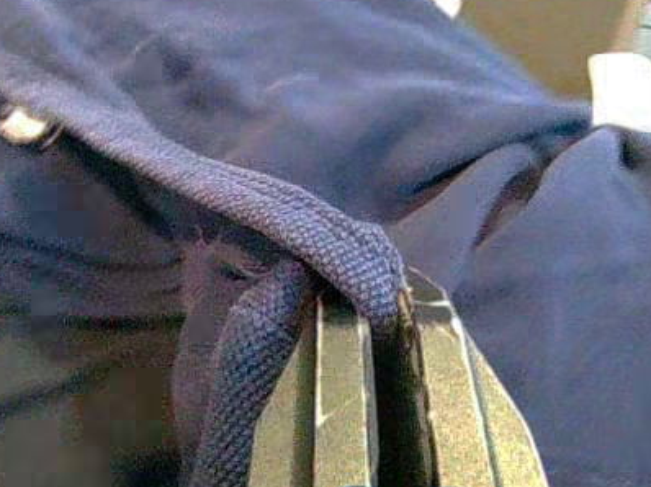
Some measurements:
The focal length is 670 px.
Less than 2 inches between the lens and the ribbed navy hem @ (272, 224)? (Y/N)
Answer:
N.
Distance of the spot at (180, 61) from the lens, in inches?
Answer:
7.6
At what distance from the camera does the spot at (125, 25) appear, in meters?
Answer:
0.203
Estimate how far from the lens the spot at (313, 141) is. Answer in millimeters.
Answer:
173
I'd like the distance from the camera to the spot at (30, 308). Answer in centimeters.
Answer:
15.8
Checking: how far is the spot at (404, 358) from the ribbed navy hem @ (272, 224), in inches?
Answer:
1.0
